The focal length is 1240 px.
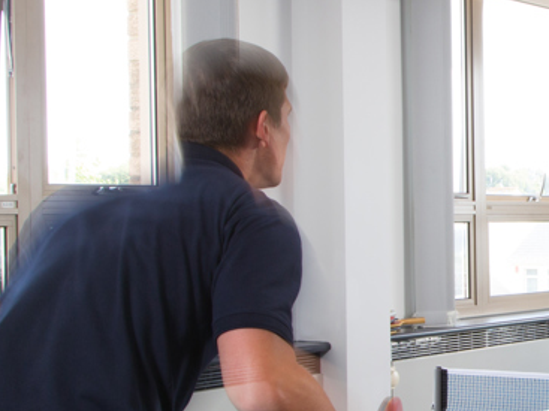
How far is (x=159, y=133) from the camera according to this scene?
4.30m

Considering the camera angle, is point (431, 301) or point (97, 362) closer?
point (97, 362)

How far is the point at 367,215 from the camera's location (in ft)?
14.1

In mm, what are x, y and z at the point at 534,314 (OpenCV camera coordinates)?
(1175, 497, 5550)

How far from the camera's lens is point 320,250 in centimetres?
432

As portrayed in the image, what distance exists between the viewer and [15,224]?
392 centimetres

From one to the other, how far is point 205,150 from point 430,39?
311cm

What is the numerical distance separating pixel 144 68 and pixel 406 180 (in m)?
1.22

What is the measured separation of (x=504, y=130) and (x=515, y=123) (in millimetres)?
109

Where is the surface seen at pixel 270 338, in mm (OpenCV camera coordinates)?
(-5, 181, 1715)

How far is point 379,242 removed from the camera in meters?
4.35

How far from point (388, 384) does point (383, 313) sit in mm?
254

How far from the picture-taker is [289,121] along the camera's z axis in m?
2.08

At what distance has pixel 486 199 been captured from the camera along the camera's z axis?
5.61m

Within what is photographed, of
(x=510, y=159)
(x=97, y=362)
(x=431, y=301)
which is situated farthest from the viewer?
(x=510, y=159)

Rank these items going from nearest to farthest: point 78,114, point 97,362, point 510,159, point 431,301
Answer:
point 97,362
point 78,114
point 431,301
point 510,159

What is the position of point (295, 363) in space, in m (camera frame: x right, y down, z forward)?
(0.03, 0.22, 1.75)

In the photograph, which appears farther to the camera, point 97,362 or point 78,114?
point 78,114

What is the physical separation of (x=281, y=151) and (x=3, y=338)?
523 millimetres

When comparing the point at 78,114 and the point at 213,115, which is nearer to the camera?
the point at 213,115

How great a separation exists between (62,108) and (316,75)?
2.78 feet

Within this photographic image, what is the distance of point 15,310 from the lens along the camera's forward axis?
1780mm

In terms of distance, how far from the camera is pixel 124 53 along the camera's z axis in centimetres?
426
